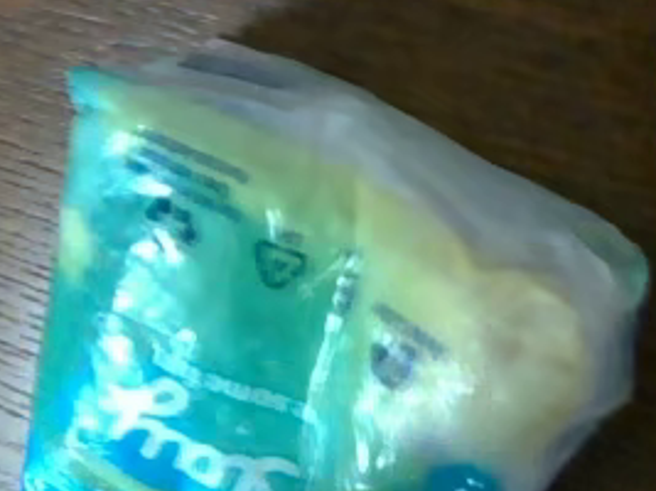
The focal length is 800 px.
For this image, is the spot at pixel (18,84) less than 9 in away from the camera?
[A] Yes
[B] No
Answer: A
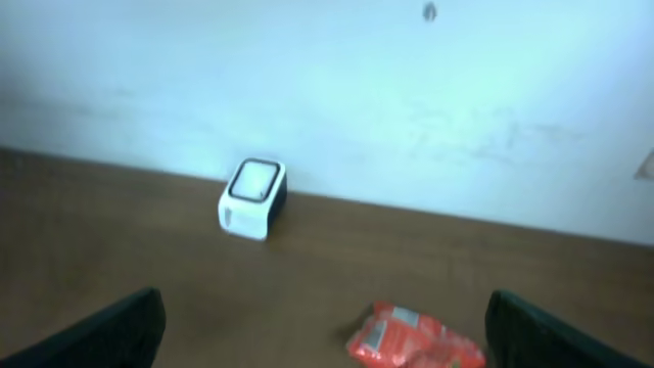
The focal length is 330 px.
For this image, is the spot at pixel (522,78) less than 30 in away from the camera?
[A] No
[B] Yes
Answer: B
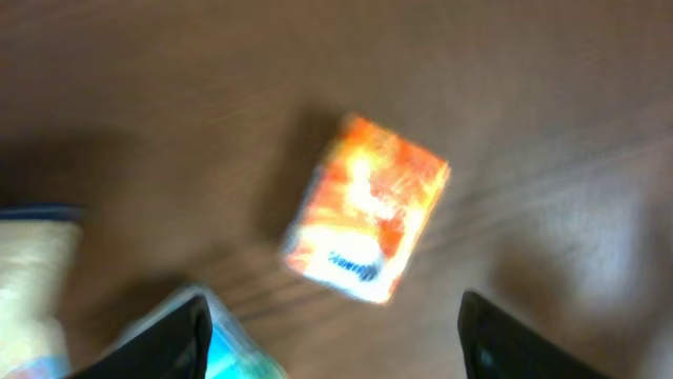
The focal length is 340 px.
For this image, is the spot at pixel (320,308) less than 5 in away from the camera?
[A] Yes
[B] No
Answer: B
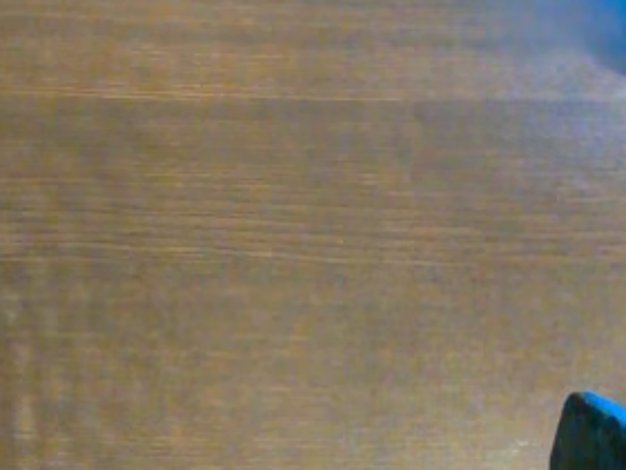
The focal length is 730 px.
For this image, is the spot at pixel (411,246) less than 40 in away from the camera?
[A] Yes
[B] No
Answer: A
